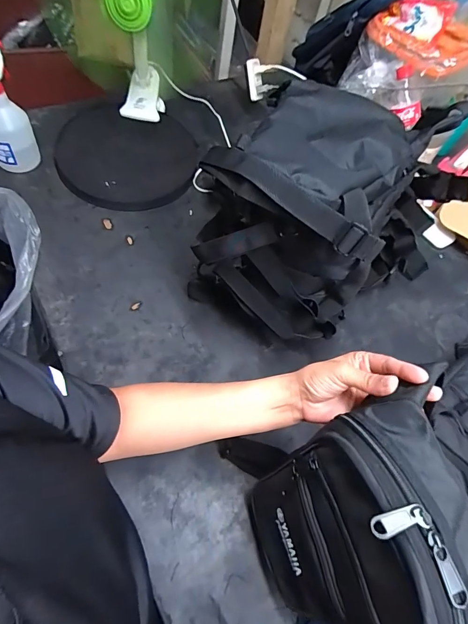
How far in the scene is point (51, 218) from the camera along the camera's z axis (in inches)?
25.95

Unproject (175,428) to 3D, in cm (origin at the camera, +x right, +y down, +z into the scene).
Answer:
(-6.2, 12.5, 37.0)

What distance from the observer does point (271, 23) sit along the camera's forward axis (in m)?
1.14

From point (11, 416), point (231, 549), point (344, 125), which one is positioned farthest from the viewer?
point (344, 125)

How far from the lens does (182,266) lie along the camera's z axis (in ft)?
2.13

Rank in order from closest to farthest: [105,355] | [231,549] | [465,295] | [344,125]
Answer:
[231,549], [344,125], [105,355], [465,295]

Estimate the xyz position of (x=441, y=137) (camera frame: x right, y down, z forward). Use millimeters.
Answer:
(455, -380, 816)

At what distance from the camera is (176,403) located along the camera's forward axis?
377 millimetres

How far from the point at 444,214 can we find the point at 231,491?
0.71 m

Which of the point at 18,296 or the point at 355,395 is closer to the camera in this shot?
the point at 355,395

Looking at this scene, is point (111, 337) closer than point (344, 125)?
No

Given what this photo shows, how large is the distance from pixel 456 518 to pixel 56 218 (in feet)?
2.35

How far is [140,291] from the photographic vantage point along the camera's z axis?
60.6cm

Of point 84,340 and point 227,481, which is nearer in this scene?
point 227,481

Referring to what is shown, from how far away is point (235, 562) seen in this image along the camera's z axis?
16.64 inches

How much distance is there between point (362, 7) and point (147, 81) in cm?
49.9

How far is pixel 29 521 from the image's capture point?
21.6cm

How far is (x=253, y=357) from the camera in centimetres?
57.8

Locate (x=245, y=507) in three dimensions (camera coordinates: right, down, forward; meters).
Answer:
(0.014, 0.261, 0.460)

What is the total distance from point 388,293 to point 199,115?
2.110 ft

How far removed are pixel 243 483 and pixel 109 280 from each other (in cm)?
39.1

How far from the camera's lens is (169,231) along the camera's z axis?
0.69 meters
